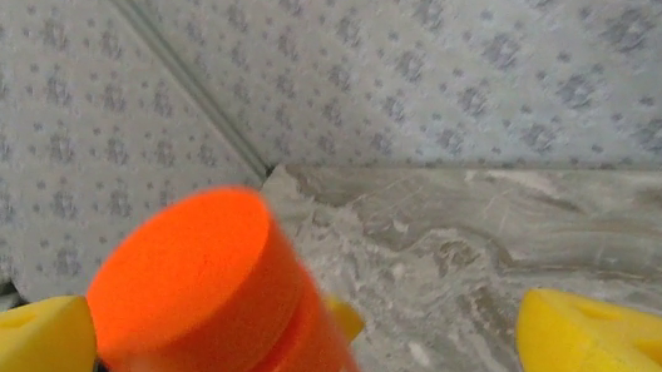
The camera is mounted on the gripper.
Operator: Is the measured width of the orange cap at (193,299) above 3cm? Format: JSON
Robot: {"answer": true}
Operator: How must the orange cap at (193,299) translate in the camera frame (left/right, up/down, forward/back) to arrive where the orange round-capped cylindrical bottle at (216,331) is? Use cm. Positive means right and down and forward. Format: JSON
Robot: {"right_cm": 0.5, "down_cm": 0.5, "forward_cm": -0.4}
